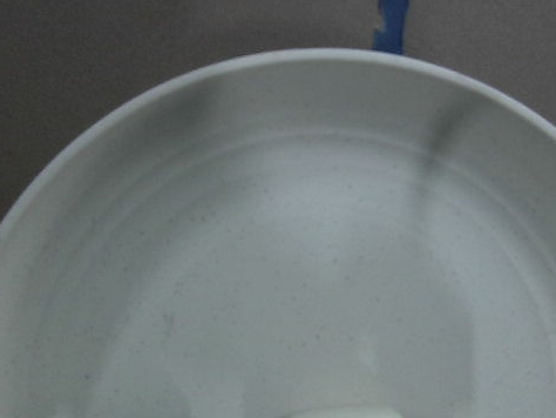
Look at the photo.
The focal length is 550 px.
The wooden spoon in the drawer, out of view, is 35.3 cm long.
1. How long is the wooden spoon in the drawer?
The wooden spoon is 35.3 cm long.
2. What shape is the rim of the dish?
The rim is rounded, curving like part of a circle.
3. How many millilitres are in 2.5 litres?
2,500 millilitres
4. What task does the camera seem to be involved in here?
It seems to be a close-up approach to a piece of dishware, though the exact task isn't clear.
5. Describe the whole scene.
A pale, speckled dish with a raised rim fills most of the view, resting on a dark grey-brown surface. A bit of blue shows at the top edge, and part of something whitish appears at the bottom. The image is dim and slightly blurry, with soft shadows on the dish.
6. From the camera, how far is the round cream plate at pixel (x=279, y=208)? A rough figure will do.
~0.17 meters.
